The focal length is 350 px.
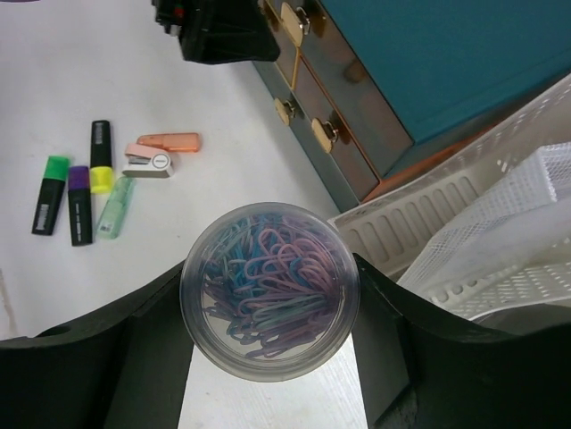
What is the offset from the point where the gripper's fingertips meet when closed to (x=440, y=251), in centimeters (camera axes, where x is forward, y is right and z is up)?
(9.8, 11.3, -0.5)

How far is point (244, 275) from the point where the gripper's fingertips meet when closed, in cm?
2.8

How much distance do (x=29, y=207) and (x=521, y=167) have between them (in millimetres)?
531

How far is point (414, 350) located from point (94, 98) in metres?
0.56

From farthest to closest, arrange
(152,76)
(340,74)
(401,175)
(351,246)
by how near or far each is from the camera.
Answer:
(152,76) > (351,246) > (401,175) > (340,74)

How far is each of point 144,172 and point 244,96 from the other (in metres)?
0.18

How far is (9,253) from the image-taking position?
435mm

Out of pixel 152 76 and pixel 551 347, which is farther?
pixel 152 76

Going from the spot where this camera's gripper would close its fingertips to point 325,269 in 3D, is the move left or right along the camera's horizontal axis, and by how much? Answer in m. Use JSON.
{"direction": "right", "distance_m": 0.019}

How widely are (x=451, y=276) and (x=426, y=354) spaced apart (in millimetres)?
314

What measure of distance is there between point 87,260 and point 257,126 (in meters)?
0.29

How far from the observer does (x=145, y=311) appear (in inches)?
3.46

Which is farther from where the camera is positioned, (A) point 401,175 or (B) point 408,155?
(A) point 401,175

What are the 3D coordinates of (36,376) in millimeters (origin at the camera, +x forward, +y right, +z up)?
(51, -36, -23)

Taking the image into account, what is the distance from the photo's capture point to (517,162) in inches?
17.00

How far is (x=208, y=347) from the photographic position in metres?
0.12

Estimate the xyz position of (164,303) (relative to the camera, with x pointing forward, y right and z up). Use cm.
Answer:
(10.1, -3.5, -2.5)

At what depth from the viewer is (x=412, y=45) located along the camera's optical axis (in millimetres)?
282

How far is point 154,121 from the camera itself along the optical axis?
500mm

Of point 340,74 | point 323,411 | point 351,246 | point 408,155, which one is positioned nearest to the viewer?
point 408,155

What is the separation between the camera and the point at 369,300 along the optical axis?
0.11 meters

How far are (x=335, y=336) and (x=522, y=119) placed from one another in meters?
0.32

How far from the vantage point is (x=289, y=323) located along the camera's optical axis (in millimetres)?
120

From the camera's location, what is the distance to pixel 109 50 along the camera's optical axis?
52.5 cm

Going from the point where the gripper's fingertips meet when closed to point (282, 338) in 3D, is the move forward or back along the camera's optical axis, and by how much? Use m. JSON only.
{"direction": "back", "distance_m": 0.030}

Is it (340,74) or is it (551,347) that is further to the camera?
(340,74)

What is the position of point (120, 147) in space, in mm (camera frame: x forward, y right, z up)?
(485, -230, 95)
